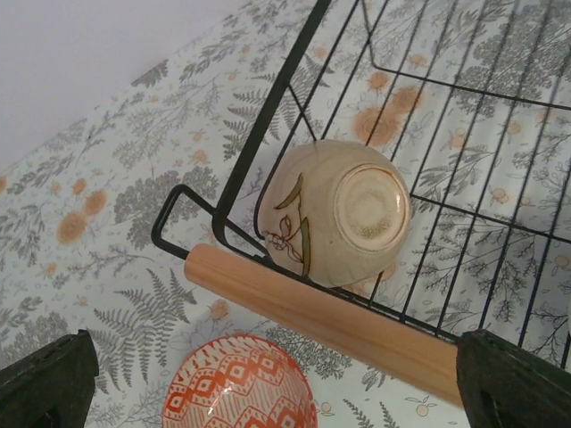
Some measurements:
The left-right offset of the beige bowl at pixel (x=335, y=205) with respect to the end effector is 4cm right.
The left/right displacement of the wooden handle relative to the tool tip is 5cm right.
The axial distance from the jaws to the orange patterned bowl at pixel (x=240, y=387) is 16cm.
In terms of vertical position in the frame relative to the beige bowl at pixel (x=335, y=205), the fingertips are further down.
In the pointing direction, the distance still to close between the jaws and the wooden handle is 4cm.
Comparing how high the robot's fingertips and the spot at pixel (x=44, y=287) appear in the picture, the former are lower.
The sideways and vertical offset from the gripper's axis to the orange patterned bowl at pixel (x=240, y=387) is 3cm left and 20cm down.
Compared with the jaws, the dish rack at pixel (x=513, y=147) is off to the right.
